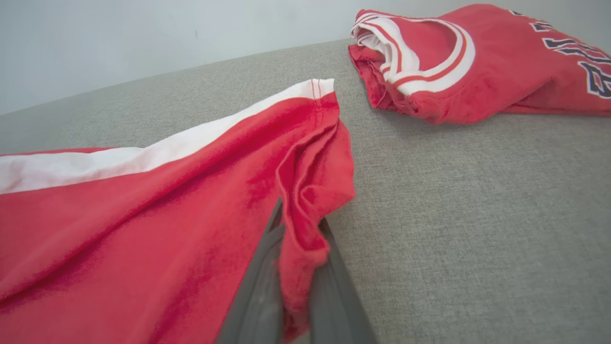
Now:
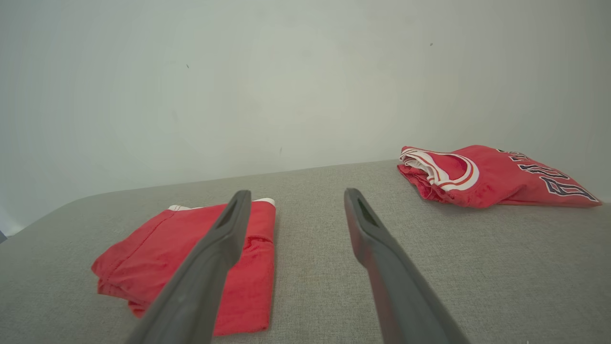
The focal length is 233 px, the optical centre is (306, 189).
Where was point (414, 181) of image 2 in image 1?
[365, 73]
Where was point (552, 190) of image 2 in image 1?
[593, 88]
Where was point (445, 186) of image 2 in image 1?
[407, 83]
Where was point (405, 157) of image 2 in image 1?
[360, 31]
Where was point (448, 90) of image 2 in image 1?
out of view
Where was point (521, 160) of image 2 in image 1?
[549, 31]
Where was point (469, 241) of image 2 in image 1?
[433, 193]
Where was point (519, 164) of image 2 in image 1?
[545, 38]
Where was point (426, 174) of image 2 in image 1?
[382, 59]
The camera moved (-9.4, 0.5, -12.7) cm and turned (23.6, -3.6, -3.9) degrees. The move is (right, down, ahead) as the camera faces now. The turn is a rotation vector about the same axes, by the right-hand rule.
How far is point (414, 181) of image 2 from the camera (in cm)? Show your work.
In image 1: (365, 73)
Lens distortion: small
Without the rotation = (365, 73) rotated by (-23.6, 3.6, 3.9) degrees = (378, 181)
Parallax in x = 378 - 414 = -36 px
Pixels from centre = 378 - 306 = 72 px
Depth = (focal length * move right - pixels from centre * move ahead) / parallax = (233 * (-9.4) - 72 * (-12.7)) / (-36) = (-2190.2 - (-914.4)) / (-36) = -1275.8 / (-36) = 35.4 cm
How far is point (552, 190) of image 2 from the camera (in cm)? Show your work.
In image 1: (593, 88)
Lens distortion: too large to triangulate
Depth ≈ 27.4 cm
